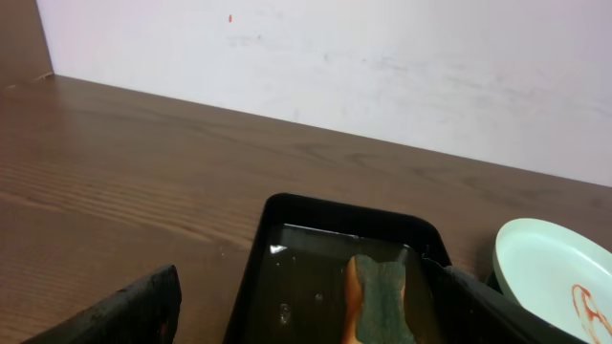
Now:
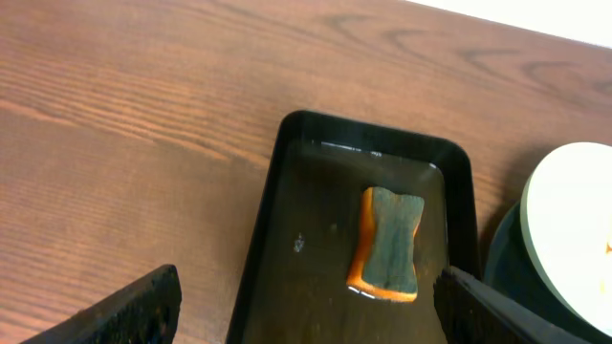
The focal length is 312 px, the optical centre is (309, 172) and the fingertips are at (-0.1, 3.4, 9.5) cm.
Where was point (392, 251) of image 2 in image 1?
[383, 313]
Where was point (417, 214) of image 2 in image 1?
[401, 276]
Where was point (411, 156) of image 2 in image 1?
[386, 238]
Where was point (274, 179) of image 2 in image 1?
[260, 248]
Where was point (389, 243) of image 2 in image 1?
[379, 305]
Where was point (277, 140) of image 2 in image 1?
[262, 219]
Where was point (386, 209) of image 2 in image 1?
[371, 272]
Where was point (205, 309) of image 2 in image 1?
out of view
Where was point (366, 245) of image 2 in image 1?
[356, 307]
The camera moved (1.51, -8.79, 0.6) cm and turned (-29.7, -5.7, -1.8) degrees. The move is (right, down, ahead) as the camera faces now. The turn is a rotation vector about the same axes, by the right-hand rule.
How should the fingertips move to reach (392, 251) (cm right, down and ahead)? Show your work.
Match in image 1: (383, 313)
Lens distortion: small
Without the rotation = (383, 313) rotated by (29.7, 5.7, 1.8) degrees = (407, 146)
Shift in y = 146 − 251 = -105 px
Pixels from centre = 146 − 172 = -26 px
Depth = (focal length × move down − pixels from centre × move ahead) ÷ shift = (312 × (-8.79) − (-26) × 0.6) ÷ (-105) = (-2742.48 − (-15.6)) ÷ (-105) = -2726.88 ÷ (-105) = 26.0 cm
Right of the camera = (x − centre x) × depth ÷ focal length = (392 − 309) × 26.0 ÷ 312 = 6.9 cm
Down from the camera = (y − centre y) × depth ÷ focal length = (251 − 172) × 26.0 ÷ 312 = 6.6 cm
Offset = (right, down, depth) − fingertips = (6.9, 6.6, 26.0) − (-0.1, 3.4, 9.5) = (7.0, 3.2, 16.5) cm
Would closing now pinch that exact spot? no
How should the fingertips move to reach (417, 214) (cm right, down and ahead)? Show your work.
Match in image 1: (401, 276)
Lens distortion: small
Without the rotation = (401, 276) rotated by (29.7, 5.7, 1.8) degrees = (432, 114)
Shift in y = 114 − 214 = -100 px
Pixels from centre = 114 − 172 = -58 px
Depth = (focal length × move down − pixels from centre × move ahead) ÷ shift = (312 × (-8.79) − (-58) × 0.6) ÷ (-100) = (-2742.48 − (-34.8)) ÷ (-100) = -2707.68 ÷ (-100) = 27.1 cm
Right of the camera = (x − centre x) × depth ÷ focal length = (417 − 309) × 27.1 ÷ 312 = 9.4 cm
Down from the camera = (y − centre y) × depth ÷ focal length = (214 − 172) × 27.1 ÷ 312 = 3.6 cm
Offset = (right, down, depth) − fingertips = (9.4, 3.6, 27.1) − (-0.1, 3.4, 9.5) = (9.5, 0.2, 17.6) cm
Would closing now pinch that exact spot? no
